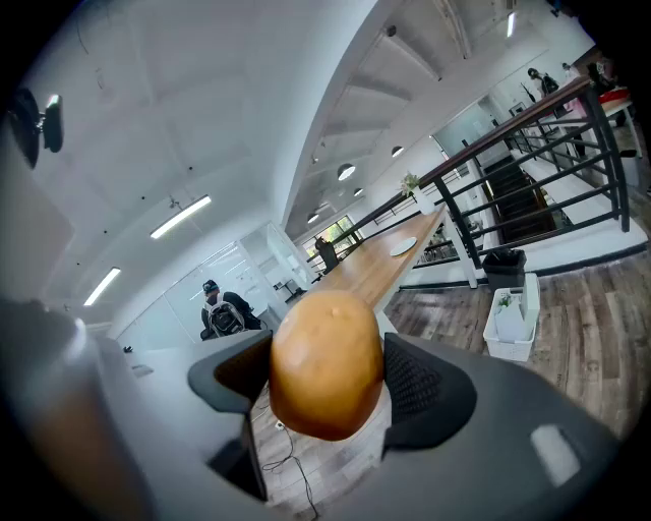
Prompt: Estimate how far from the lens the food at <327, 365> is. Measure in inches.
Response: From where the picture was taken, the food at <327, 365> is about 2.6 in away.

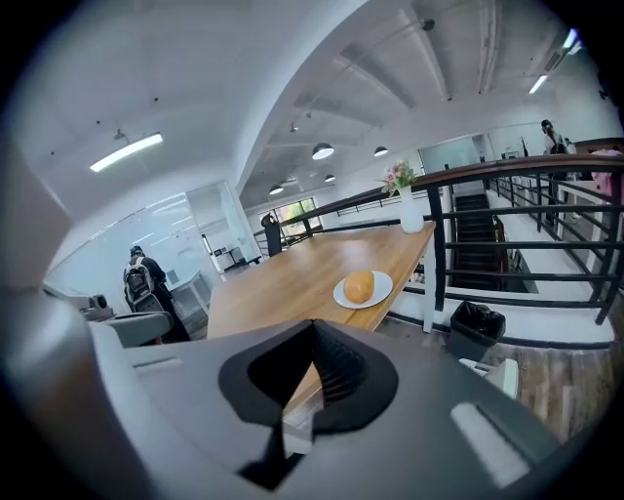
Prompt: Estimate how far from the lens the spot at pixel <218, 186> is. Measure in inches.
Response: From where the picture was taken, the spot at pixel <218, 186> is about 120.9 in away.

